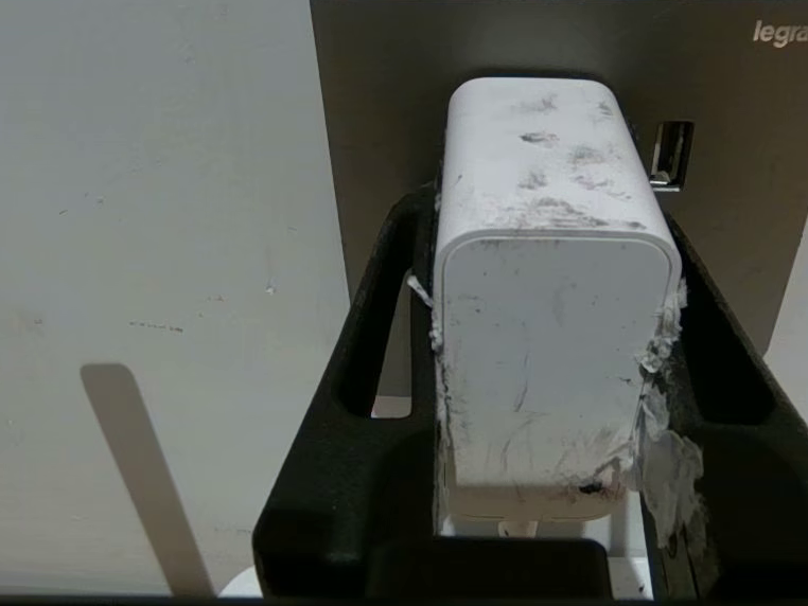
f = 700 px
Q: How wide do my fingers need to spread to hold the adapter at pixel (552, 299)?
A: About 3.2 cm.
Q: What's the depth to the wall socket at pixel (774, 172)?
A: About 12.5 cm.
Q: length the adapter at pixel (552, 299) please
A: About 7.1 cm.
